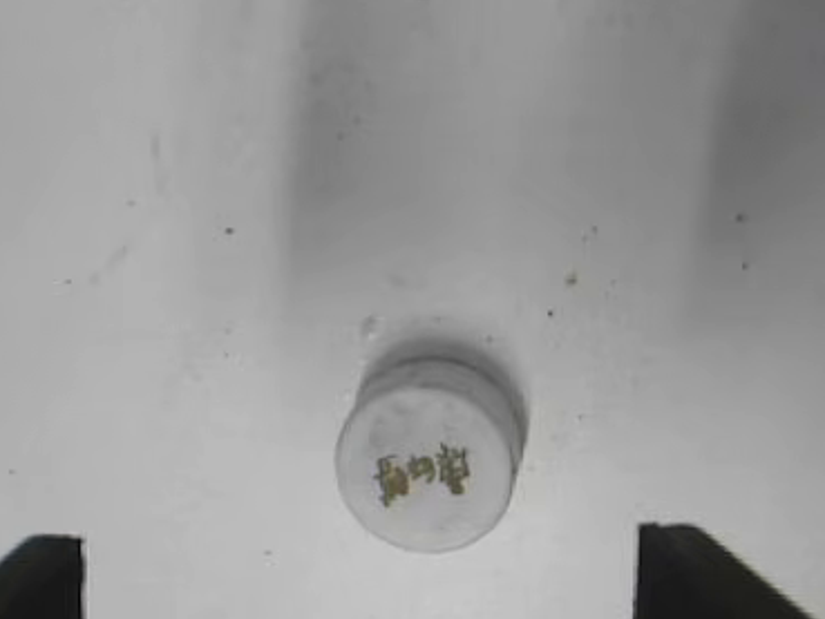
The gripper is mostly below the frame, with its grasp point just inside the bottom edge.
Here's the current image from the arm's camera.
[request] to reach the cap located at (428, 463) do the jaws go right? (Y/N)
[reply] Y
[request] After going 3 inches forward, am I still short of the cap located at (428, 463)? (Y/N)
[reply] N
